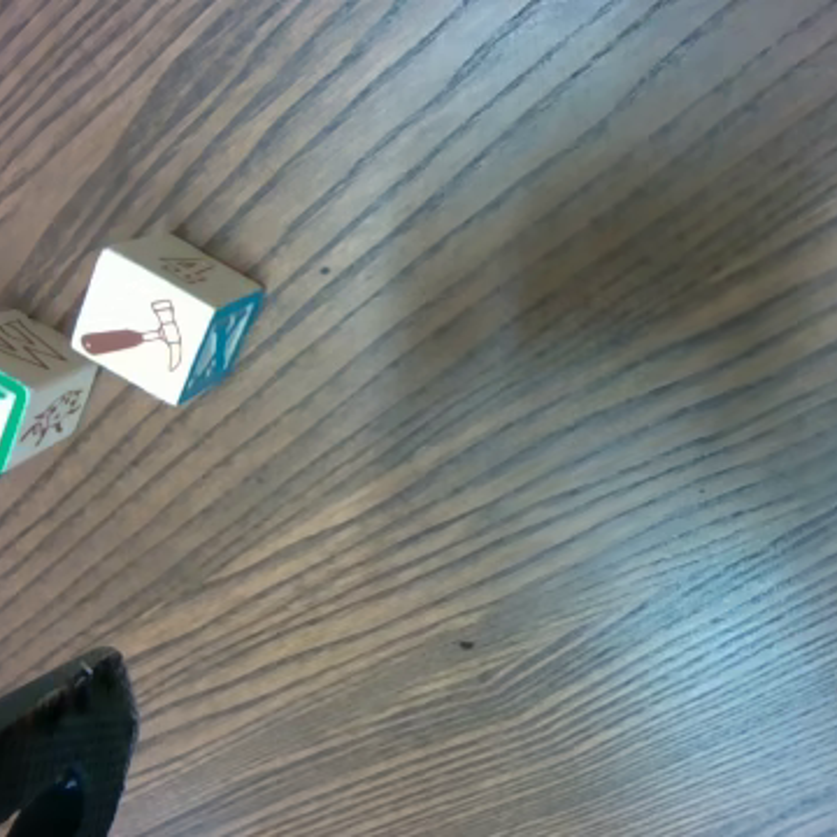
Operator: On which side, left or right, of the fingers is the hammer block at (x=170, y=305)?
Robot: left
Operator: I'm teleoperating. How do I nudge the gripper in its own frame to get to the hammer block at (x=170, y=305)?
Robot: left: 7.7 cm; up: 2.1 cm; forward: 10.1 cm
